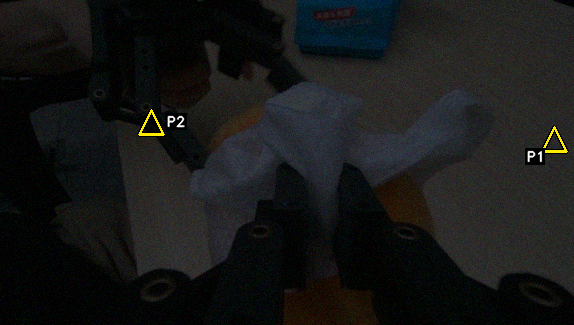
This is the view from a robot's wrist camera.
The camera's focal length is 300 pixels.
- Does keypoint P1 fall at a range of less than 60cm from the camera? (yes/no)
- yes
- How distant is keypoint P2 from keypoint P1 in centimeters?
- 32.5cm
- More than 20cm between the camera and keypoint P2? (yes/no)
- no
